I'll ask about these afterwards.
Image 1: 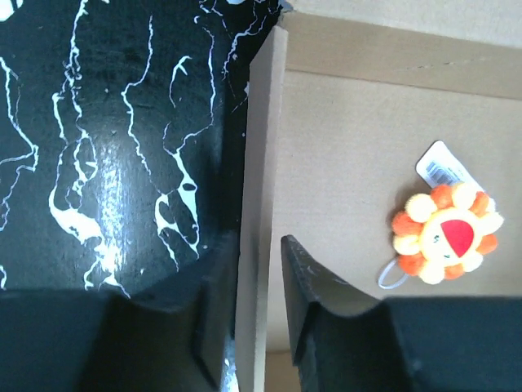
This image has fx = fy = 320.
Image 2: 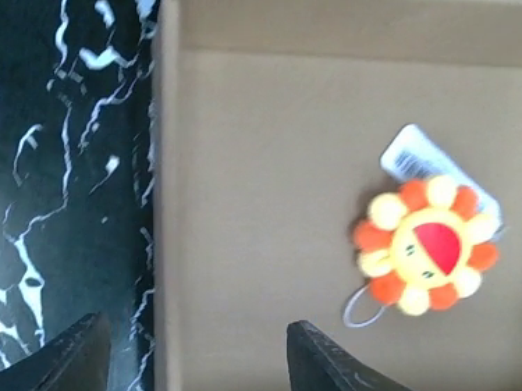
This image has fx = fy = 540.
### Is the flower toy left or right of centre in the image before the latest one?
Right.

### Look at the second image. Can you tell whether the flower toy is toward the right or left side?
Right.

